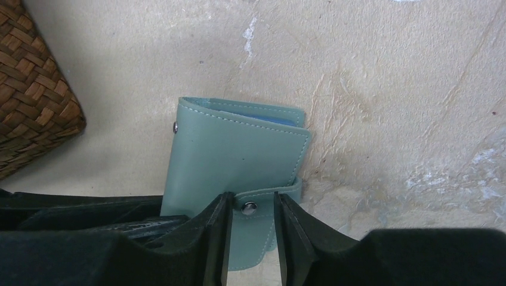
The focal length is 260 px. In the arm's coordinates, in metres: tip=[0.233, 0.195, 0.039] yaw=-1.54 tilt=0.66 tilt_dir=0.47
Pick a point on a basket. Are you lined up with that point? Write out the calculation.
Basket: at (43, 120)
Spot straight below the gripper: (254, 208)
Gap right in the image: about -0.154 m
Gap up in the image: about 0.049 m
Image right, in the arm's axes = (cos(yaw), sin(yaw)) = (cos(-1.54), sin(-1.54)) = (0.031, -1.000)
Image up, in the arm's axes = (-sin(yaw), cos(yaw)) = (1.000, 0.031)
Move = gap right * image right + gap up * image up = -0.154 * (0.031, -1.000) + 0.049 * (1.000, 0.031) = (0.044, 0.156) m
New position = tip + move = (0.233, 0.195) + (0.044, 0.156) = (0.277, 0.351) m
Length of the move = sqrt(0.044^2 + 0.156^2) = 0.162 m
Lined up (within 0.02 m)? 0.162 >= 0.02, so no
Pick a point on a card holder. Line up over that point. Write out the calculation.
Card holder: at (241, 141)
Spot straight below the gripper: (254, 208)
Gap right in the image: about -0.005 m
Gap up in the image: about 0.040 m
Image right, in the arm's axes = (cos(yaw), sin(yaw)) = (cos(-1.54), sin(-1.54)) = (0.031, -1.000)
Image up, in the arm's axes = (-sin(yaw), cos(yaw)) = (1.000, 0.031)
Move = gap right * image right + gap up * image up = -0.005 * (0.031, -1.000) + 0.040 * (1.000, 0.031) = (0.040, 0.006) m
New position = tip + move = (0.233, 0.195) + (0.040, 0.006) = (0.273, 0.201) m
Length of the move = sqrt(0.040^2 + 0.006^2) = 0.040 m
Lined up before moving (within 0.02 m)? 0.040 >= 0.02, so no
